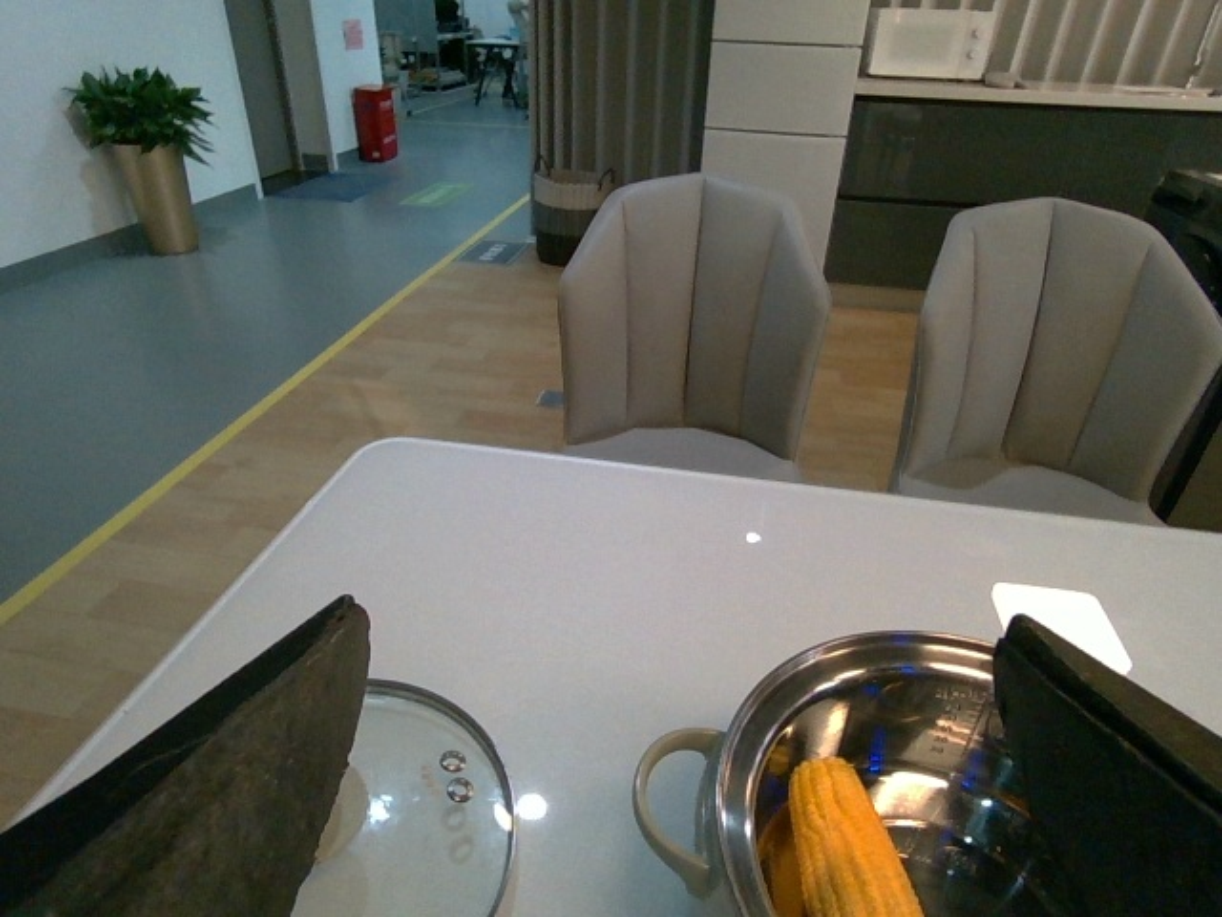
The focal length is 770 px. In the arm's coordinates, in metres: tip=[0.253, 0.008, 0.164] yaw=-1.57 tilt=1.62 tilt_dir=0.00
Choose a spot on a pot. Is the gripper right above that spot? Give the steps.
Pot: at (755, 719)
Going straight down, the gripper lands: below the image
Gap right in the image ≈ 0.068 m
Gap up in the image ≈ 0.192 m
Image right, in the arm's axes = (cos(yaw), sin(yaw)) = (cos(-1.57), sin(-1.57)) = (0.001, -1.000)
Image up, in the arm's axes = (-sin(yaw), cos(yaw)) = (1.000, 0.001)
Move = gap right * image right + gap up * image up = 0.068 * (0.001, -1.000) + 0.192 * (1.000, 0.001) = (0.192, -0.068) m
New position = tip + move = (0.253, 0.008) + (0.192, -0.068) = (0.445, -0.060) m
Length of the move = sqrt(0.192^2 + (-0.068)^2) = 0.204 m
Lined up (within 0.02 m)? 0.204 >= 0.02, so no
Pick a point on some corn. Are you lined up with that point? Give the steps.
Corn: at (850, 843)
Going straight down, the gripper lands: below the image
Gap right in the image ≈ 0.104 m
Gap up in the image ≈ 0.142 m
Image right, in the arm's axes = (cos(yaw), sin(yaw)) = (cos(-1.57), sin(-1.57)) = (0.001, -1.000)
Image up, in the arm's axes = (-sin(yaw), cos(yaw)) = (1.000, 0.001)
Move = gap right * image right + gap up * image up = 0.104 * (0.001, -1.000) + 0.142 * (1.000, 0.001) = (0.142, -0.104) m
New position = tip + move = (0.253, 0.008) + (0.142, -0.104) = (0.395, -0.096) m
Length of the move = sqrt(0.142^2 + (-0.104)^2) = 0.176 m
Lined up (within 0.02 m)? 0.176 >= 0.02, so no
